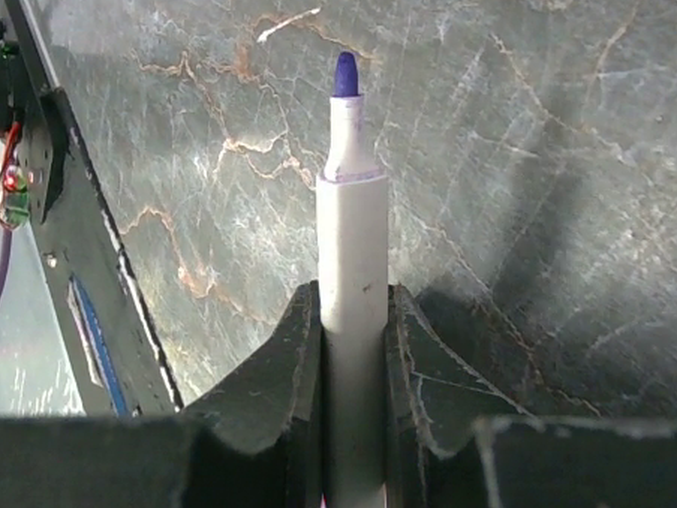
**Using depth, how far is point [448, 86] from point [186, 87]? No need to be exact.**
14 cm

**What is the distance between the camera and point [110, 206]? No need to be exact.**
33 cm

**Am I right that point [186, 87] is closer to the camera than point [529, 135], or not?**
Nope

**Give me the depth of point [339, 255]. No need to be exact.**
11 cm

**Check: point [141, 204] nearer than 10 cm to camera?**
Nope

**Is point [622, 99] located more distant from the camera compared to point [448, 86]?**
Nope

